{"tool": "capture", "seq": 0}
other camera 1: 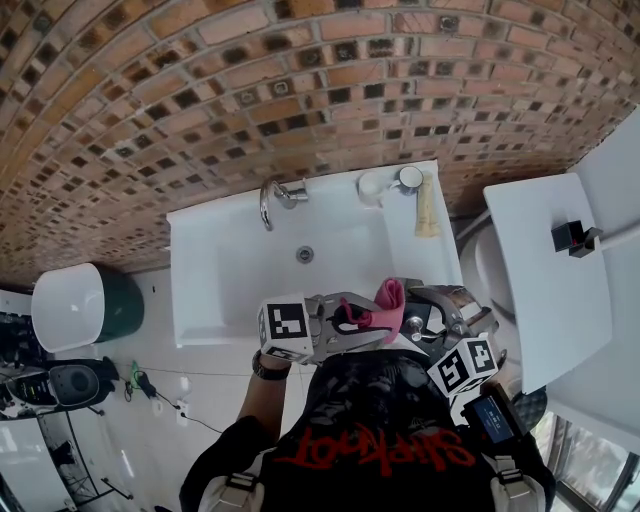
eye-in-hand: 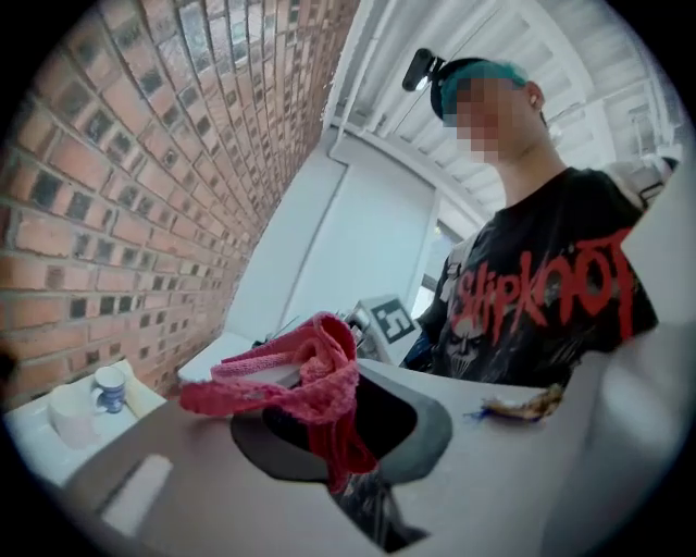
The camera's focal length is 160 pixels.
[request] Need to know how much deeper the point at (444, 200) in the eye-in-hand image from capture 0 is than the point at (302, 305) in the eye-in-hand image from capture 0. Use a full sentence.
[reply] Taking the point at (302, 305) in the eye-in-hand image from capture 0 as the reference, the point at (444, 200) in the eye-in-hand image from capture 0 is farther away by 487 millimetres.
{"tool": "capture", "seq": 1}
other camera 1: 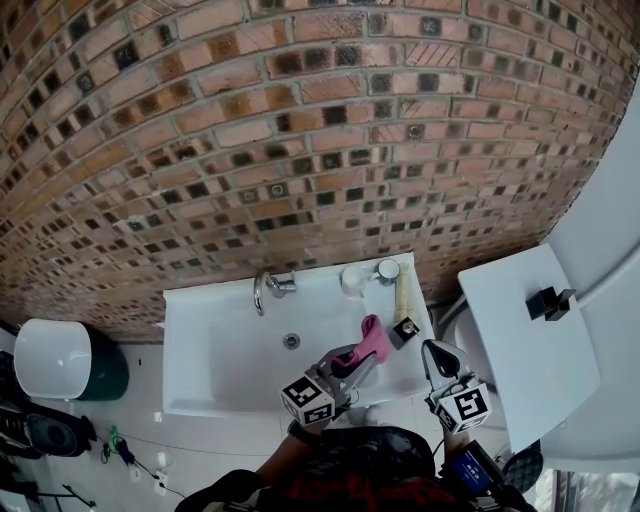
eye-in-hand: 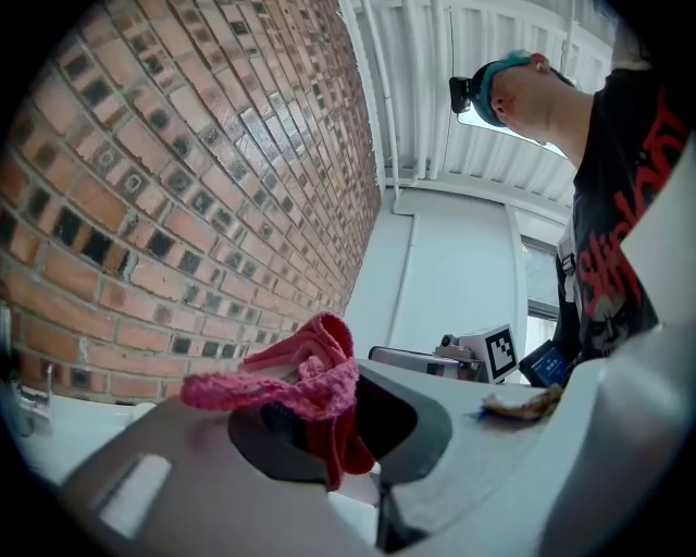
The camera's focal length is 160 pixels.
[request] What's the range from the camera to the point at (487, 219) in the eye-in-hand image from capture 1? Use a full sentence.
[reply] The point at (487, 219) in the eye-in-hand image from capture 1 sits 1260 millimetres from the camera.
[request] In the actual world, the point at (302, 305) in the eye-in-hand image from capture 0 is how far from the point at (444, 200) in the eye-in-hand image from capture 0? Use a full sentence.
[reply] The distance separating the point at (302, 305) in the eye-in-hand image from capture 0 and the point at (444, 200) in the eye-in-hand image from capture 0 is roughly 1844 millimetres.
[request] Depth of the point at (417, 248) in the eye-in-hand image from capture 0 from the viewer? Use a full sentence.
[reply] The camera is separated from the point at (417, 248) in the eye-in-hand image from capture 0 by 1486 millimetres.
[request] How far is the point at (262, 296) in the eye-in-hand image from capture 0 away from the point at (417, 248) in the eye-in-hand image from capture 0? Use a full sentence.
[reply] A string stretched from the point at (262, 296) in the eye-in-hand image from capture 0 to the point at (417, 248) in the eye-in-hand image from capture 0 would measure 1378 millimetres.
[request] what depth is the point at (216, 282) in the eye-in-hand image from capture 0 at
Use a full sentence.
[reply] The z-distance from the camera to the point at (216, 282) in the eye-in-hand image from capture 0 is 703 millimetres.
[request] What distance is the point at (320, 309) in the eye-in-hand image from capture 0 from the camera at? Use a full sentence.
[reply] From where the picture was taken, the point at (320, 309) in the eye-in-hand image from capture 0 is about 1192 millimetres away.
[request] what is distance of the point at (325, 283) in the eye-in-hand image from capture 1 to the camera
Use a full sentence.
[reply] The scene depth at the point at (325, 283) in the eye-in-hand image from capture 1 is 867 millimetres.
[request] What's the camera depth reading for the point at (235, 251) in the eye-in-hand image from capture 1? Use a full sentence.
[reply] The range from the camera to the point at (235, 251) in the eye-in-hand image from capture 1 is 367 millimetres.
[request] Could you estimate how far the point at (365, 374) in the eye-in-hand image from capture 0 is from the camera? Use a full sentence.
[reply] Looking through the camera, the point at (365, 374) in the eye-in-hand image from capture 0 is about 83 millimetres away.
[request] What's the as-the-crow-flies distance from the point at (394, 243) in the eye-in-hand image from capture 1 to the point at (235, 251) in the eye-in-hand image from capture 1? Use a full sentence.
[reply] The vector from the point at (394, 243) in the eye-in-hand image from capture 1 to the point at (235, 251) in the eye-in-hand image from capture 1 has a length of 1249 millimetres.
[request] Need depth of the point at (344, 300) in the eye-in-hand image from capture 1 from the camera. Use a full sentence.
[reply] The camera is separated from the point at (344, 300) in the eye-in-hand image from capture 1 by 1186 millimetres.
